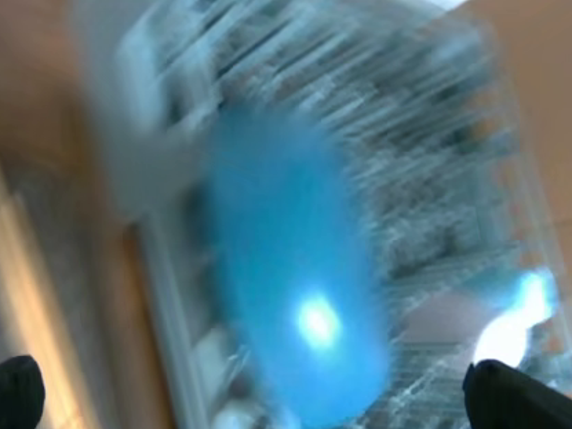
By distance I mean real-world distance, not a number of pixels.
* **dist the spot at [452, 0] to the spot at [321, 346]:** 75.2 centimeters
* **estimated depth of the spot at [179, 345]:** 24.2 centimeters
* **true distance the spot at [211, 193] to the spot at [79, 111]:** 12.4 centimeters
